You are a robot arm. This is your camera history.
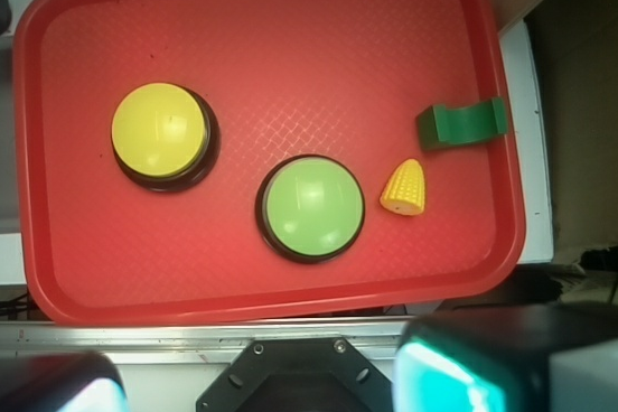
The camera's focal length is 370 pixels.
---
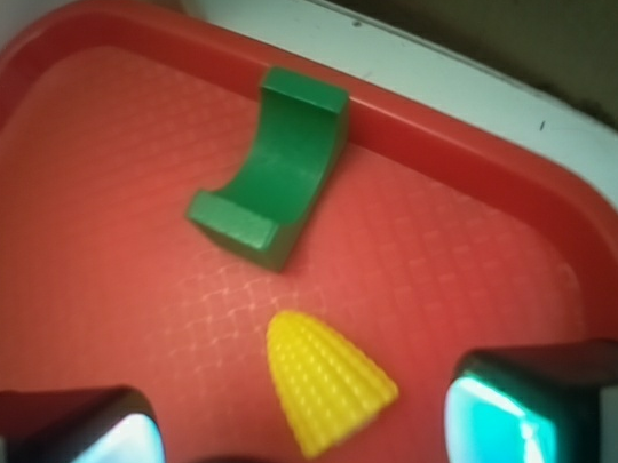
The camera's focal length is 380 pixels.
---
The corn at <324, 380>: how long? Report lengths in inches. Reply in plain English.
It measures roughly 1.7 inches.
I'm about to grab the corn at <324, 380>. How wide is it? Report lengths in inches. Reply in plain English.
1.1 inches wide.
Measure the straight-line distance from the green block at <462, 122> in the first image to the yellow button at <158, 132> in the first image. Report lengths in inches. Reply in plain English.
Straight line: 9.6 inches.
